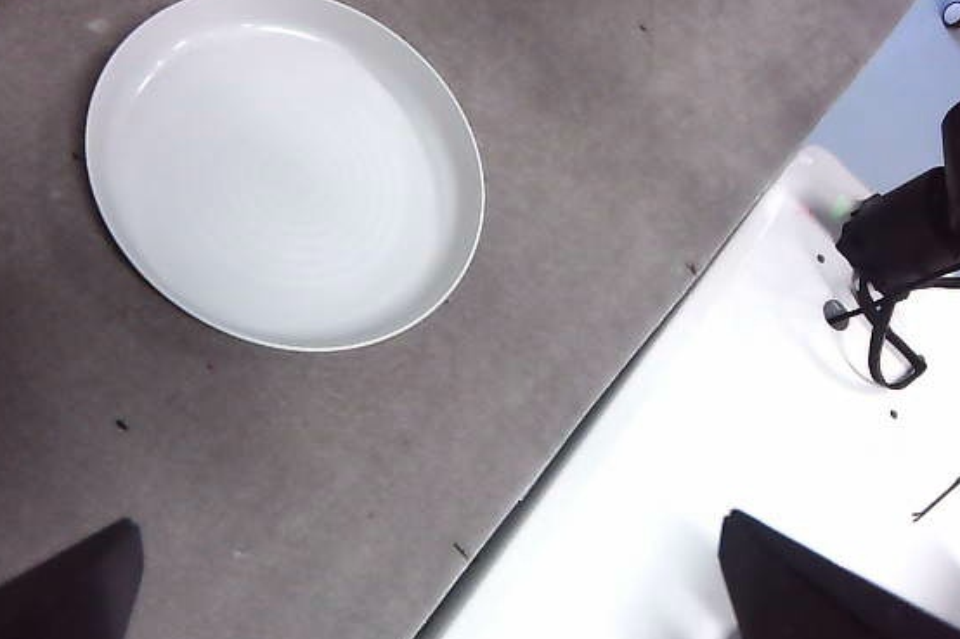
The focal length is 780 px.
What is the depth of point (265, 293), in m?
0.36
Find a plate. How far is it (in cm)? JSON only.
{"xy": [285, 163], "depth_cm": 38.2}
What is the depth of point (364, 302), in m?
0.38
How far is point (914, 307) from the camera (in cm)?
52.0
